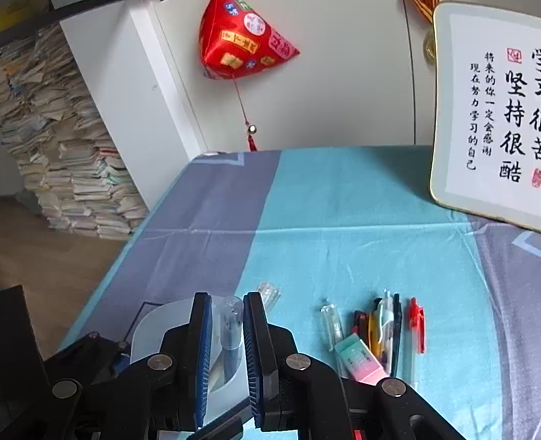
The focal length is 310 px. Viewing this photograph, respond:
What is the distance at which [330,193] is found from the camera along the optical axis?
39.5 centimetres

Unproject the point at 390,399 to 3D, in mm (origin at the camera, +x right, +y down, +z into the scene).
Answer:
(32, 44, 65)

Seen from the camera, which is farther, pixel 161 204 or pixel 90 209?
pixel 90 209

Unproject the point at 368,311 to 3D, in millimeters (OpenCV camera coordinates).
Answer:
(89, 80, 261)

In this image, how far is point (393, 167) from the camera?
40.9 centimetres

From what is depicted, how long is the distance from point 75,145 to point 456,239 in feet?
3.902

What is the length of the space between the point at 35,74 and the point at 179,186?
86.8cm

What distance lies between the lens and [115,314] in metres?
0.307

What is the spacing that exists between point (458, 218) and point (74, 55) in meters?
0.878

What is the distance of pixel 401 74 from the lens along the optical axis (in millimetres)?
546

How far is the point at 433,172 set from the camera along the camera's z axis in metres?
0.327

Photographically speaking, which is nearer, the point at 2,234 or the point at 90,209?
the point at 90,209

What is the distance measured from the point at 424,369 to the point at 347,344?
2.77 inches

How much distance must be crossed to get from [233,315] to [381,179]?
0.327 m

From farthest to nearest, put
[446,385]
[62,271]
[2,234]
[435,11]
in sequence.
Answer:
[2,234] > [62,271] > [435,11] > [446,385]

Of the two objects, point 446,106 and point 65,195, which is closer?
point 446,106

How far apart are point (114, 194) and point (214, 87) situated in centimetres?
66.0

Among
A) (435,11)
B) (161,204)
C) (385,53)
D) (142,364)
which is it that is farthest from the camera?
(385,53)

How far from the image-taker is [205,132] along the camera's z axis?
76.7cm

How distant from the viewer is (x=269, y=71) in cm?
61.4

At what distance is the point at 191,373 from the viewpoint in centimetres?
7.4

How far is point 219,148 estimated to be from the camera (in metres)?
0.789

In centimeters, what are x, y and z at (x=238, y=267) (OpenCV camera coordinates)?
(-3.4, 5.1, 33.3)
